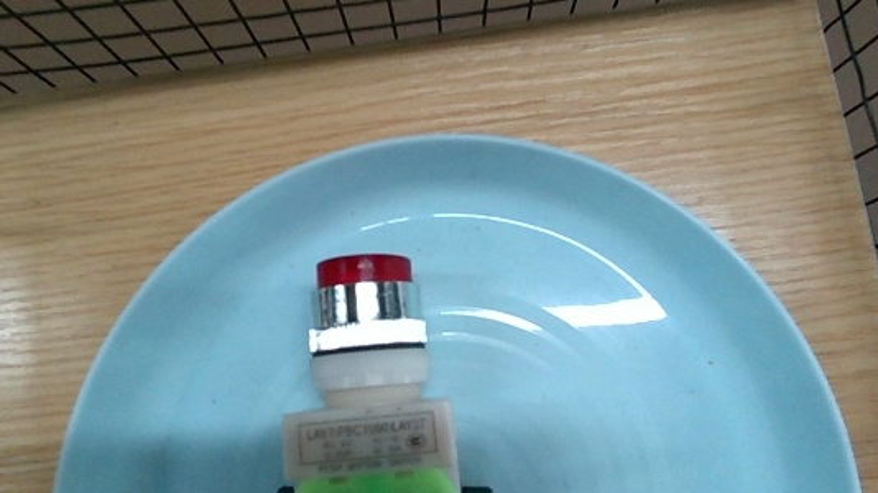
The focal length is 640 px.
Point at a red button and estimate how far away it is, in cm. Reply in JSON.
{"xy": [352, 268], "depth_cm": 14.8}
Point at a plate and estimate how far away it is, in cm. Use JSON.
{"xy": [653, 431], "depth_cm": 16.7}
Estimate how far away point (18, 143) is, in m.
0.187
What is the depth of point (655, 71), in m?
0.185
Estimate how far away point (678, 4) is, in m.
0.189
